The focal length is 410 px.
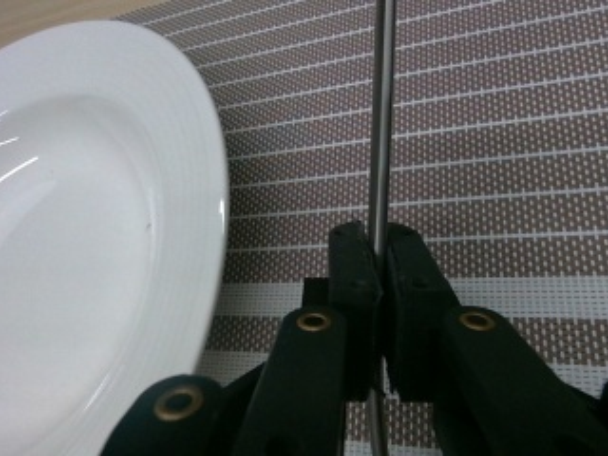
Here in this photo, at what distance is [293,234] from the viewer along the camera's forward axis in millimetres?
143

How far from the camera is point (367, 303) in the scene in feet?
0.25

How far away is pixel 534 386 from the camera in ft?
0.18

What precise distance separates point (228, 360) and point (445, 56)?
129mm

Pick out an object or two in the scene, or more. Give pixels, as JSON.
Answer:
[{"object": "thin metal rod", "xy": [380, 122]}]

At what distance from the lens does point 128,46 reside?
0.522 ft

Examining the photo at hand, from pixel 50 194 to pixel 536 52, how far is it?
0.20 m

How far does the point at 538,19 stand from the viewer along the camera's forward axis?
13.4 cm

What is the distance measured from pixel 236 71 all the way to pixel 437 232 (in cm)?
11.6

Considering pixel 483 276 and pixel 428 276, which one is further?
pixel 483 276

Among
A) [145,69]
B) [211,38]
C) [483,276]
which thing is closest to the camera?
[483,276]

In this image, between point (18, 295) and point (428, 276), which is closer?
point (428, 276)

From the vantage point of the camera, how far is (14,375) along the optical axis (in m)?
0.16

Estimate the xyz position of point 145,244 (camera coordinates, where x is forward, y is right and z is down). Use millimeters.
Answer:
(157, -59, 6)

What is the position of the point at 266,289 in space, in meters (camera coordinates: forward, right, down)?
(0.140, -0.012, 0.021)

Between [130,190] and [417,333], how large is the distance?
5.27 inches

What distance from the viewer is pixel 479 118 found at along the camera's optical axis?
0.427 ft

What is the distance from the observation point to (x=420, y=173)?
132mm
